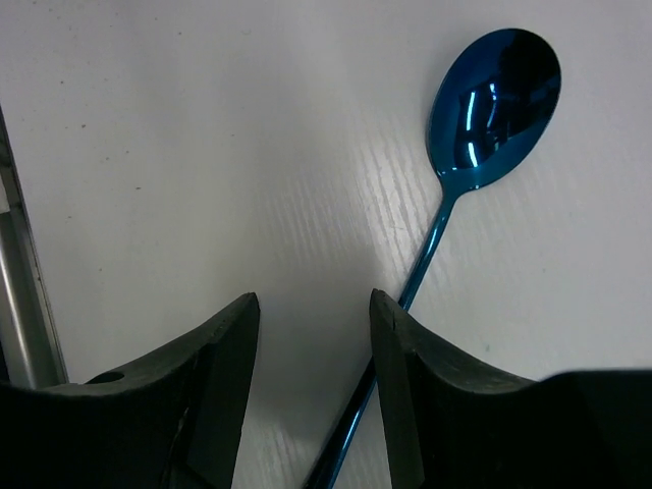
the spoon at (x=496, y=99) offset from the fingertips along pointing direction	41 mm.
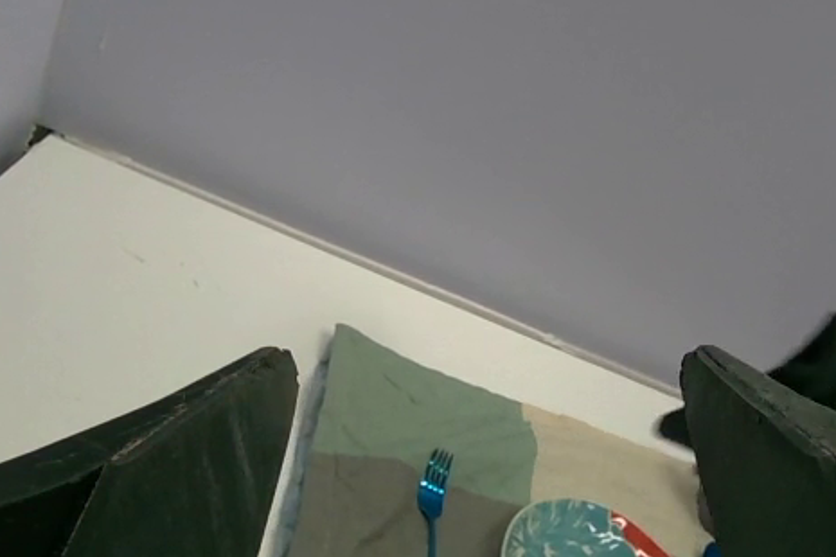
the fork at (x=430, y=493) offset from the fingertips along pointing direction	140 mm.
